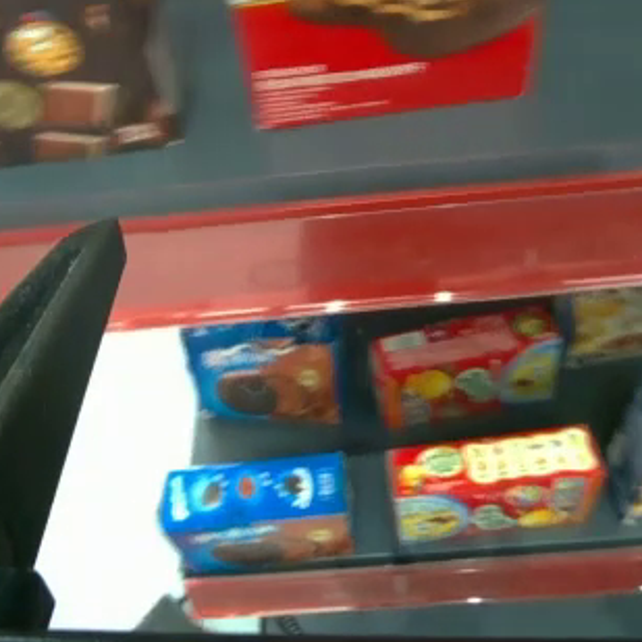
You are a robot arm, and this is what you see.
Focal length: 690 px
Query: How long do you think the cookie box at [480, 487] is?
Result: About 146 millimetres.
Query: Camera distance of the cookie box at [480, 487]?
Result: About 474 millimetres.
